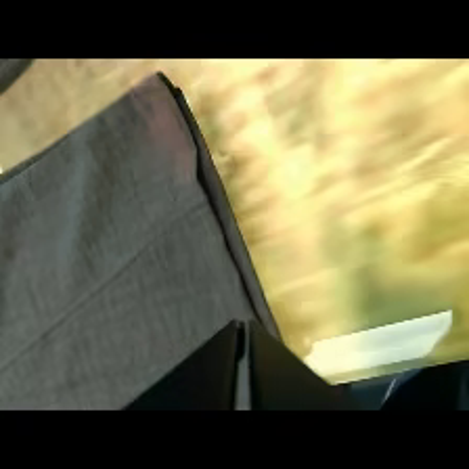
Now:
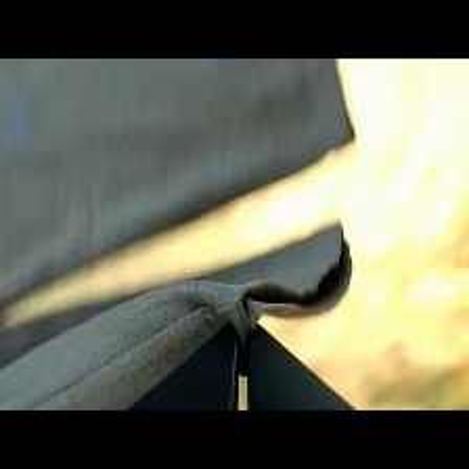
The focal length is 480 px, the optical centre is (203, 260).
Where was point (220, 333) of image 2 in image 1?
on the gripper
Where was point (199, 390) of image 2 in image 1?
on the gripper
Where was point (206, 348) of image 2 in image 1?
on the gripper
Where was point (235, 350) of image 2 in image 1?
on the gripper
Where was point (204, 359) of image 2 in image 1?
on the gripper
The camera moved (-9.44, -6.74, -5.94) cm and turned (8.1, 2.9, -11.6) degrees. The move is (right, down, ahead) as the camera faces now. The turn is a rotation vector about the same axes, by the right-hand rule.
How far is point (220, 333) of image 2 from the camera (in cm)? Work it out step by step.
Match in image 1: it moves with the camera, so can't triangulate
Depth by eye: about 14.9 cm
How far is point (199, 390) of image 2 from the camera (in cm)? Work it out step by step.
Match in image 1: it moves with the camera, so can't triangulate
Depth by eye: about 11.1 cm
